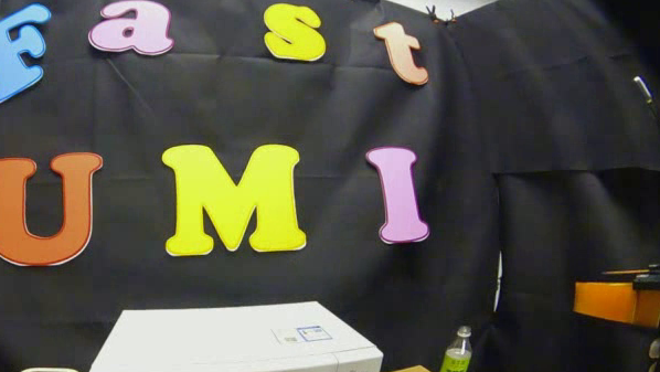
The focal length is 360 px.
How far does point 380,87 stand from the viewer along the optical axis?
1074mm

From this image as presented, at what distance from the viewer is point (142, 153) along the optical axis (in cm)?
73.7

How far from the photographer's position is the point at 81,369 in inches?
21.49

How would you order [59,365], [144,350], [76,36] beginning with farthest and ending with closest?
[76,36] > [59,365] > [144,350]

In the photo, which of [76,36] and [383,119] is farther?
[383,119]

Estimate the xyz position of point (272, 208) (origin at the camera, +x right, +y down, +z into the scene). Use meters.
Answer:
(-0.144, 0.062, 0.867)

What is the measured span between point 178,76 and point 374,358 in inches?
32.32

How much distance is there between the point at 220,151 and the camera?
0.833 metres

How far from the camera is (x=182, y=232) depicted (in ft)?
2.464

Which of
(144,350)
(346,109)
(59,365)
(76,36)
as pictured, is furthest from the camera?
(346,109)

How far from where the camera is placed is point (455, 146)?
3.722 feet

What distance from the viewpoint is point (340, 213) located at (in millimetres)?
943

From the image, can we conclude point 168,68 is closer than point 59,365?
No

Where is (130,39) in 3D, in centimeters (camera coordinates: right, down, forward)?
(-46.2, -47.5, 76.4)

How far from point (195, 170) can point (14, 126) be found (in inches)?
18.50

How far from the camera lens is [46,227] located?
0.581 meters

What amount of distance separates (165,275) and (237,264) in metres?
0.179

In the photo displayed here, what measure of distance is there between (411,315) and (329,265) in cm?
31.9

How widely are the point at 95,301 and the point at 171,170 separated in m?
0.397

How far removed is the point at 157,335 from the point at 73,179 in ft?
1.559

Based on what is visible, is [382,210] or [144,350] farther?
[382,210]

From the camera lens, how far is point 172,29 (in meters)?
0.826

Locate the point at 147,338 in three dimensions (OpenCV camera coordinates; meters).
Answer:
(-0.252, 0.251, 0.412)
